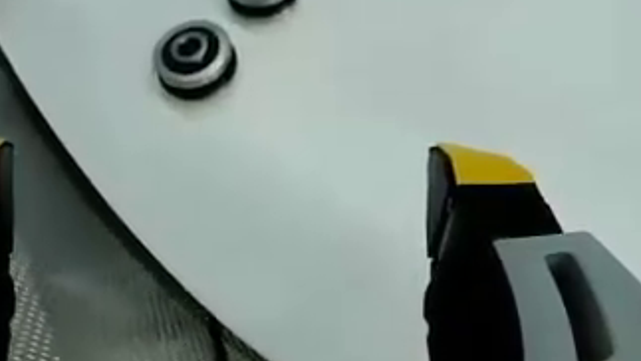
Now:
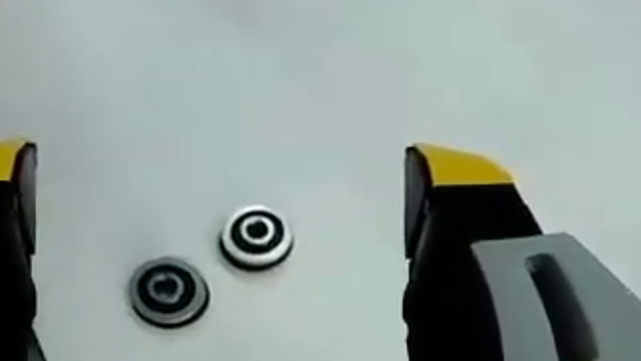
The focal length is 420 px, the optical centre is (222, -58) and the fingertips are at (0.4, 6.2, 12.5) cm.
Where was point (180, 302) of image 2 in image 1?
[205, 60]
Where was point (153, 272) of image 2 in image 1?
[175, 38]
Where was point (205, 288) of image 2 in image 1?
[228, 42]
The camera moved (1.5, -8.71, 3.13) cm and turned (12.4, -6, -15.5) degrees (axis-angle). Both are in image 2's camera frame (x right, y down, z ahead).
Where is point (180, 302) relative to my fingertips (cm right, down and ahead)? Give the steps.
Same point in image 1: (205, 60)
Lens distortion: too large to triangulate
Estimated depth ~ 15.6 cm
Right of the camera ~ -2.1 cm
Down from the camera ~ 18.6 cm
From the fingertips = (right, down, depth) - fingertips = (-2.1, 18.6, 15.6) - (0.4, 6.2, 12.5) = (-2.5, 12.4, 3.1) cm
Between the fingers? no
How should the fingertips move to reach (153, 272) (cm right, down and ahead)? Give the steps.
Same point in image 1: (175, 38)
Lens distortion: too large to triangulate
Estimated depth ~ 17.3 cm
Right of the camera ~ -3.7 cm
Down from the camera ~ 17.9 cm
From the fingertips = (right, down, depth) - fingertips = (-3.7, 17.9, 17.3) - (0.4, 6.2, 12.5) = (-4.1, 11.7, 4.8) cm
Between the fingers? no
